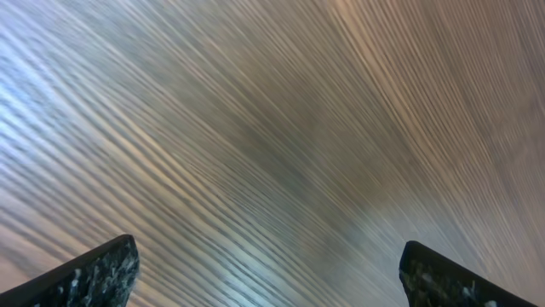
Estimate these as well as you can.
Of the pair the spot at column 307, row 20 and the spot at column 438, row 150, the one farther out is the spot at column 438, row 150.
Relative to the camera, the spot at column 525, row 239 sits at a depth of 279 mm.
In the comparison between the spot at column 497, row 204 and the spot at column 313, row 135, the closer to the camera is the spot at column 313, row 135.
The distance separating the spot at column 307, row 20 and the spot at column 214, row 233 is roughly 148 mm.
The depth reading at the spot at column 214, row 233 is 191 mm.
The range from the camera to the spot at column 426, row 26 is 172 mm.
